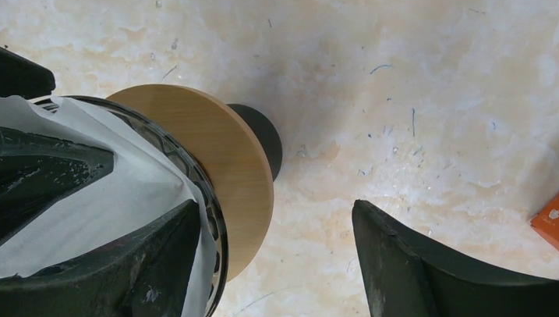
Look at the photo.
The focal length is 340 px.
Question: Which object lies further away from the lens, the spot at pixel (291, 156) or the spot at pixel (54, 255)?
Answer: spot at pixel (291, 156)

Question: How far is the spot at pixel (507, 183) to the spot at pixel (32, 154)? [millimetres] Number only.
Answer: 333

Question: Estimate how far the spot at pixel (291, 156) lies from the spot at pixel (398, 118) in the physical scene. [millimetres] Number only.
Answer: 101

Question: The spot at pixel (463, 189) — depth? [millimetres] Number only.
Answer: 295

Question: What's the depth of the spot at pixel (32, 154) in this frame? [millimetres] Number only.
Answer: 117

